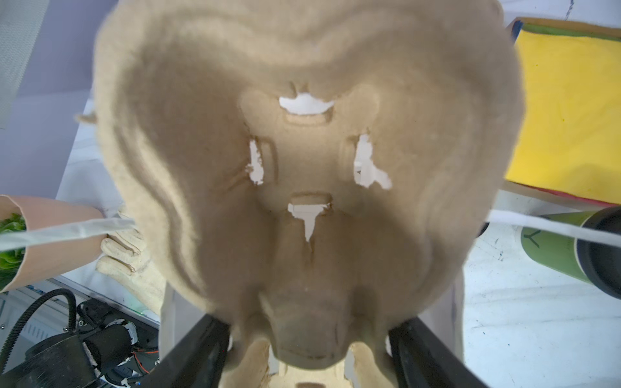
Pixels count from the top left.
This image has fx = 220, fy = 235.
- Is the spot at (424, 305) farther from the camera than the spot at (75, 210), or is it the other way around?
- The spot at (75, 210)
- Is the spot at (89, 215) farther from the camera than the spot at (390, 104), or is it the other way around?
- The spot at (89, 215)
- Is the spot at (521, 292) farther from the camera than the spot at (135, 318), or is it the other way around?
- The spot at (135, 318)
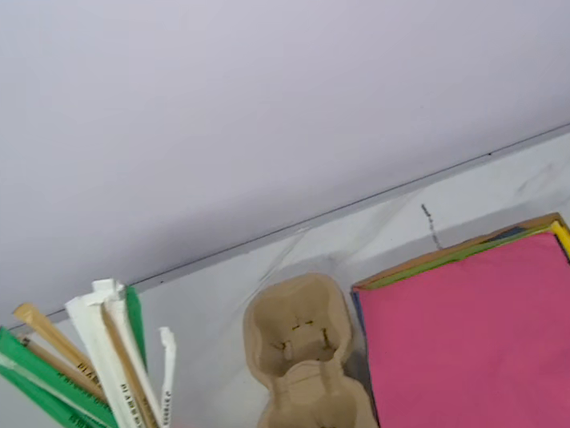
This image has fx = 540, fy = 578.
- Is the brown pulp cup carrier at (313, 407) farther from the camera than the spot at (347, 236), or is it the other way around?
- The spot at (347, 236)
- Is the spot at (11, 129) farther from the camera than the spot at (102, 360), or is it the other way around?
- The spot at (11, 129)
